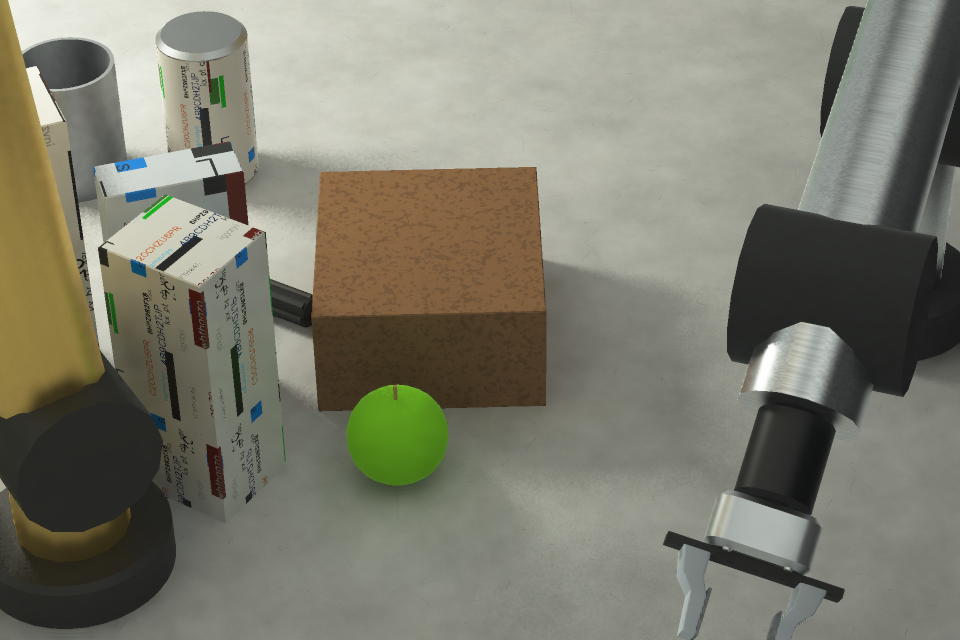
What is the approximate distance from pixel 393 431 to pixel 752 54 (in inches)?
23.11

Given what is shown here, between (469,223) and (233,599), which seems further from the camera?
(469,223)

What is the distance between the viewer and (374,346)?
1511 millimetres

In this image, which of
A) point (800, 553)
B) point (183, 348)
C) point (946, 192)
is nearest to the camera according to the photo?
point (800, 553)

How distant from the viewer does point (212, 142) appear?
1710mm

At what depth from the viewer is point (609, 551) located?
1.436 meters

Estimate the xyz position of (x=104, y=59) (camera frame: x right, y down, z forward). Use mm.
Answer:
(-276, -191, 1729)

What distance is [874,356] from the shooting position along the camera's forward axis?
1.262m

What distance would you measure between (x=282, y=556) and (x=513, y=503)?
0.488 ft

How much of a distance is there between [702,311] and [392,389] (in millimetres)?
262

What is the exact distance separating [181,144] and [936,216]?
0.550 meters

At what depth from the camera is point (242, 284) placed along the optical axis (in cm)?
138.6

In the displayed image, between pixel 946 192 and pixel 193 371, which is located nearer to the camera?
pixel 193 371

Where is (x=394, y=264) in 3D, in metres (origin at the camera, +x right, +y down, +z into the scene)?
(-0.056, -0.036, 1.538)

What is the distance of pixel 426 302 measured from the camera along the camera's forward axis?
1506mm

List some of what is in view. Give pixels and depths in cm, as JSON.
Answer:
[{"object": "can", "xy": [207, 85], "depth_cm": 168.0}]

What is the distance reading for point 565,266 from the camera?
65.59 inches

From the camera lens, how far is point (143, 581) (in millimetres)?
1391
